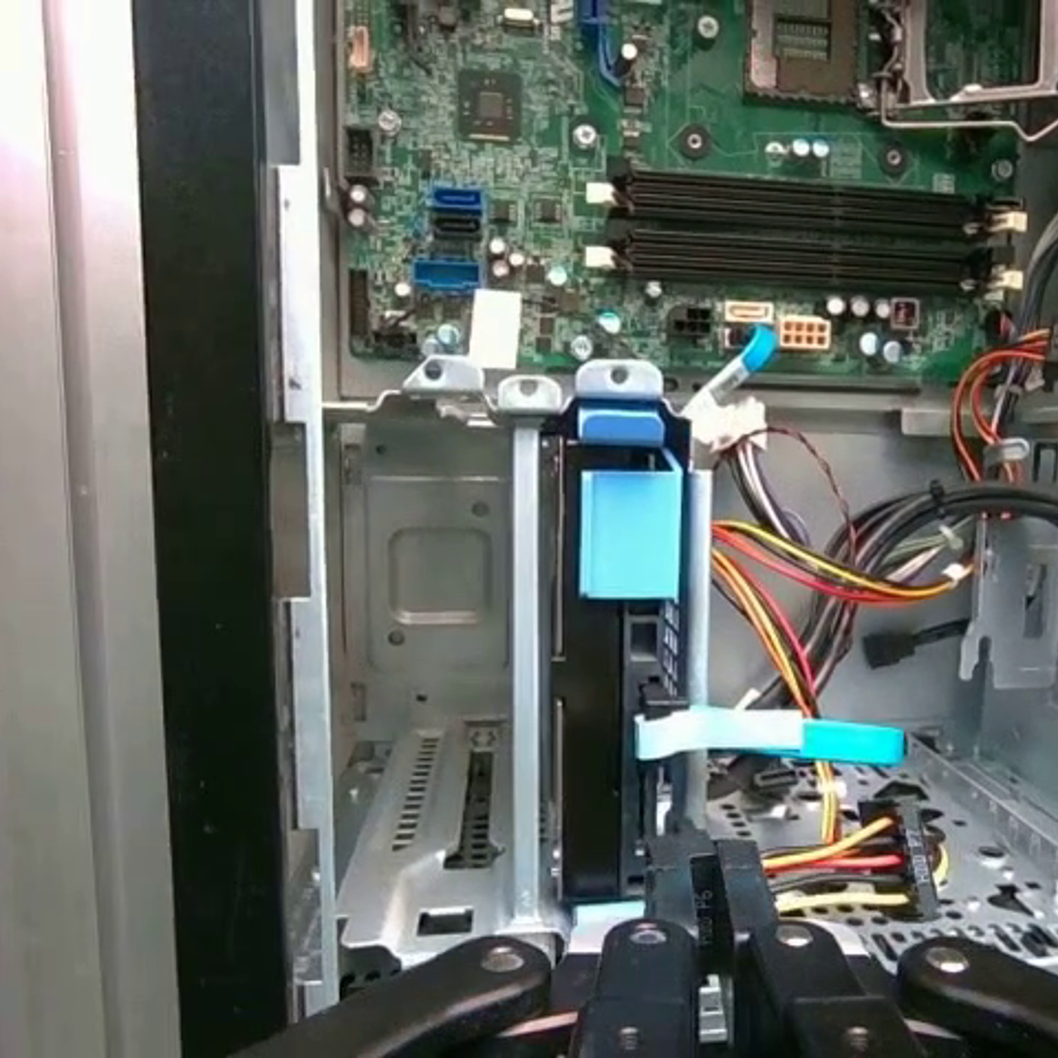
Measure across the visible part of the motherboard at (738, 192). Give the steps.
True size ≈ 24.5 cm
Edges: (342, 192), (1012, 192)
Apparent size = 1012 − 342 = 670 px
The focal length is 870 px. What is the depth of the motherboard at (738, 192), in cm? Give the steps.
Distance = focal length × true size ÷ apparent size = 870 × 24.5 ÷ 670 = 31.8 cm
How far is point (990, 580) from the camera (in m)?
0.30
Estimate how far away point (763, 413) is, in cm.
32.9
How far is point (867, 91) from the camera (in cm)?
31.8
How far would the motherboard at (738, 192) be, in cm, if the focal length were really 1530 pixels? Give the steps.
Distance = focal length × true size ÷ apparent size = 1530 × 24.5 ÷ 670 = 55.9 cm
